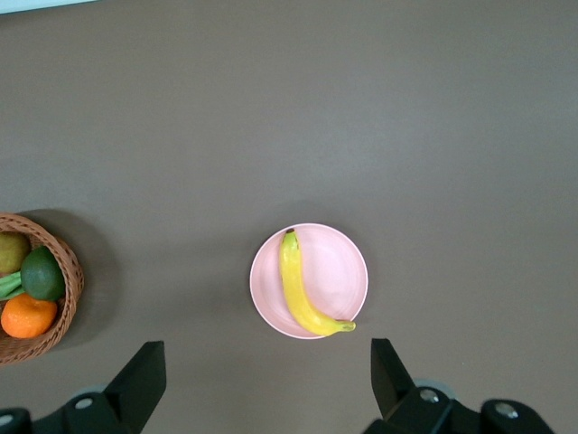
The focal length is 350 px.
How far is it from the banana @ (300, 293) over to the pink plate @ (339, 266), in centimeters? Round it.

8

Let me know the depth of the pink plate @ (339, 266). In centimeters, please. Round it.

60

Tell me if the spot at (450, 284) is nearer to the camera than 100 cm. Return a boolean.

True

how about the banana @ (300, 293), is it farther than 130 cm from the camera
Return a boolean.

False

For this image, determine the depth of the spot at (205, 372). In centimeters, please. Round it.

63

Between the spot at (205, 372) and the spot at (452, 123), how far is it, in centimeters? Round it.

61

